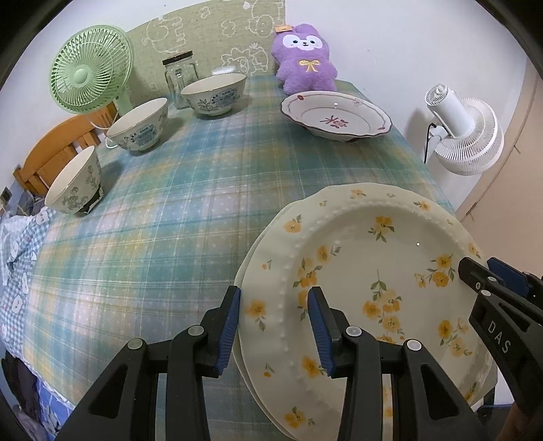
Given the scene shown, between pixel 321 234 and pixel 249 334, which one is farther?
pixel 321 234

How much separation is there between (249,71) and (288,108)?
31.6 centimetres

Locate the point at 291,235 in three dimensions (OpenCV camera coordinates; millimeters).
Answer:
(12, -1, 136)

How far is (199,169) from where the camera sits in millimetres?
255

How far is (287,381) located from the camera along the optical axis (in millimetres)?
86

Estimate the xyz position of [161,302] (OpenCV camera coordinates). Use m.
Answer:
(-0.103, 0.060, 0.163)

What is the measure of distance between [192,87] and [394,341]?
1.594 ft

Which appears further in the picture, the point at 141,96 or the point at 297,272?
the point at 141,96

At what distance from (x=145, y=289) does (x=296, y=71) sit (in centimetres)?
46.7

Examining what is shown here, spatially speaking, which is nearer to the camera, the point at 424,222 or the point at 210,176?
the point at 424,222

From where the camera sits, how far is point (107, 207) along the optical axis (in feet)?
0.79

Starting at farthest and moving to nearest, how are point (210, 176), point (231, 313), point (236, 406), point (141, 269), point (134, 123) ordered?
point (134, 123)
point (210, 176)
point (141, 269)
point (236, 406)
point (231, 313)

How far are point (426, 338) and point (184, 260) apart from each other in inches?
8.54

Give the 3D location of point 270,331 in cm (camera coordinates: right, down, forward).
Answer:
(-0.2, 5.0, 10.2)

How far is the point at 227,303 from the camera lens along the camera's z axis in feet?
0.32

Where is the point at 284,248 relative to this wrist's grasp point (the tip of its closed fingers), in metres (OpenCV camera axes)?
(0.007, -0.027, 0.000)

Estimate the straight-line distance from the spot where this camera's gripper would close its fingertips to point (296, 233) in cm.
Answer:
4.0

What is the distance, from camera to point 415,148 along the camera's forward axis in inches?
25.48

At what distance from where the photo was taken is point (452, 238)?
0.12 metres

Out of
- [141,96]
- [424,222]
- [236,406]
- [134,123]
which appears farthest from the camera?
[141,96]

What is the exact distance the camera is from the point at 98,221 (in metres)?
0.23

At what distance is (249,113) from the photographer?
33.7cm

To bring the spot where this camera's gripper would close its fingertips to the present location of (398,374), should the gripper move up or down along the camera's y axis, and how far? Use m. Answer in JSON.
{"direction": "down", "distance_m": 0.020}

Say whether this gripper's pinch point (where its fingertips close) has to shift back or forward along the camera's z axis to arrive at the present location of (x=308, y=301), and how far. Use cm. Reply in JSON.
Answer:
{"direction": "back", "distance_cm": 1.9}

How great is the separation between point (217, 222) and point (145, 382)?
170 mm

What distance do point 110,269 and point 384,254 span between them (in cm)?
27.7

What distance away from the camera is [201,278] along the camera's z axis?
0.17m
